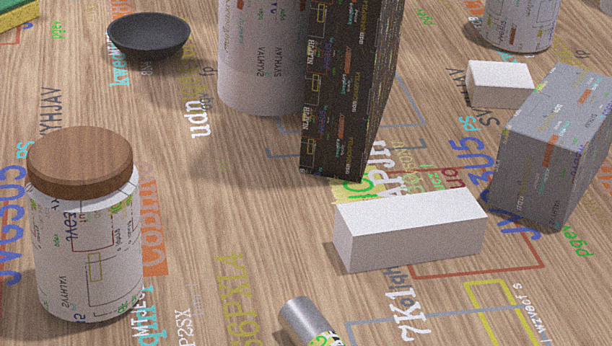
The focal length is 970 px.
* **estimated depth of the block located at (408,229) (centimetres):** 68.6
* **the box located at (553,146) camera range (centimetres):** 71.7
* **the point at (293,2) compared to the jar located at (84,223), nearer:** jar located at (84,223)
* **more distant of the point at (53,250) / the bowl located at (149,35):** bowl located at (149,35)
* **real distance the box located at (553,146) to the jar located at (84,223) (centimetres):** 34.6
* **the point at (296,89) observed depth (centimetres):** 85.7
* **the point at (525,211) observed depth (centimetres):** 75.7
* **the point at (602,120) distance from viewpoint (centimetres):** 74.8
